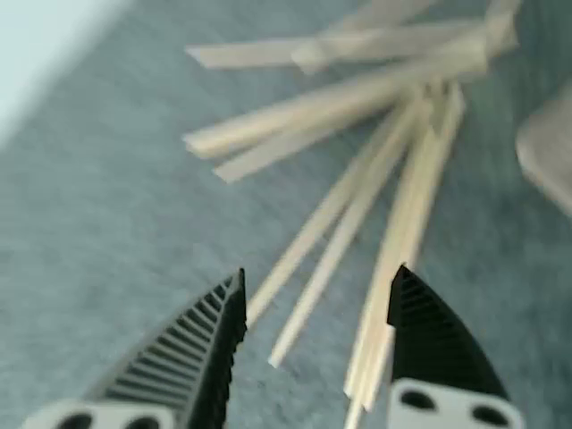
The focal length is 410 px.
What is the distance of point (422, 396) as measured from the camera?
0.075 m

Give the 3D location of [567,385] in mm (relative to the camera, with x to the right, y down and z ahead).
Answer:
(143, 86, 200)

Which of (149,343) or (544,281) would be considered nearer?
(149,343)

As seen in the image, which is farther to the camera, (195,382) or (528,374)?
(528,374)

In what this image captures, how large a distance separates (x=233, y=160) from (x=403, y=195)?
0.100 metres

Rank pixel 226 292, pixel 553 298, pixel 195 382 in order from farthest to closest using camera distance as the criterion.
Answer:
pixel 553 298
pixel 226 292
pixel 195 382

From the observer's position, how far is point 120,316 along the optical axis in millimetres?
268

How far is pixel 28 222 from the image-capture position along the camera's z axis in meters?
0.279

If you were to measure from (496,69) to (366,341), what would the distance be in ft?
0.513

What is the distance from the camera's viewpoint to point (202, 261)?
25.3 cm

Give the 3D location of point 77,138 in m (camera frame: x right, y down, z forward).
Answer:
(-0.131, -0.048, 0.266)

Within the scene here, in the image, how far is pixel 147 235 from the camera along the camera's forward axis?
0.261 meters

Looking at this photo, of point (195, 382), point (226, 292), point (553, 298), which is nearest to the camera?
point (195, 382)

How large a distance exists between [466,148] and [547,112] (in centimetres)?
3.9

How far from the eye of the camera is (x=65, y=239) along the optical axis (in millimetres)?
274

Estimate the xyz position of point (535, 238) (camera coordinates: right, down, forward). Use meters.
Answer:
(0.126, 0.013, 0.201)

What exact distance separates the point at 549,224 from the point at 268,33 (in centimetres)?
17.8

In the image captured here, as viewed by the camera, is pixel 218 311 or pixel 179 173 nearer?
pixel 218 311

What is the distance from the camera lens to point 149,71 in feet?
0.821

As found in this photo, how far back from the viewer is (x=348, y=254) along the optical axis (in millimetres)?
228

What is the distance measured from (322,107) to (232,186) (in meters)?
0.070

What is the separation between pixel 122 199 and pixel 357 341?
0.170 metres

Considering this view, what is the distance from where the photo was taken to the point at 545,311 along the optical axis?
20.1 cm
